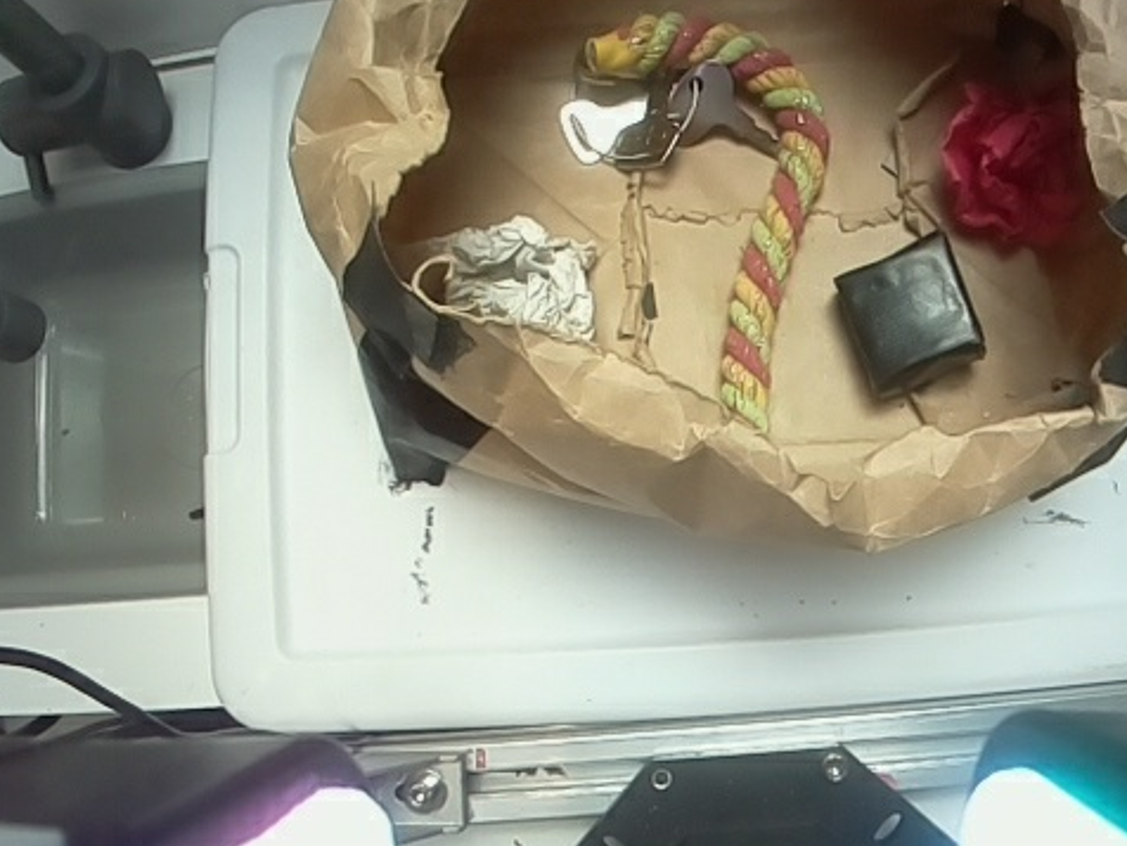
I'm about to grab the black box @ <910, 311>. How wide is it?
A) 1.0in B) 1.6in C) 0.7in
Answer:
B) 1.6in
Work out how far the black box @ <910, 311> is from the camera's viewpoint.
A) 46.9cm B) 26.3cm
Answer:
B) 26.3cm
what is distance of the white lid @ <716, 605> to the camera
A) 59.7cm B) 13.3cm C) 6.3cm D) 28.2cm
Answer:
D) 28.2cm
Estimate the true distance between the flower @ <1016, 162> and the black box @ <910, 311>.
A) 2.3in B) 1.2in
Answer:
A) 2.3in
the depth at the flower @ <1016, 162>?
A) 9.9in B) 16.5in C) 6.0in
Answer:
A) 9.9in
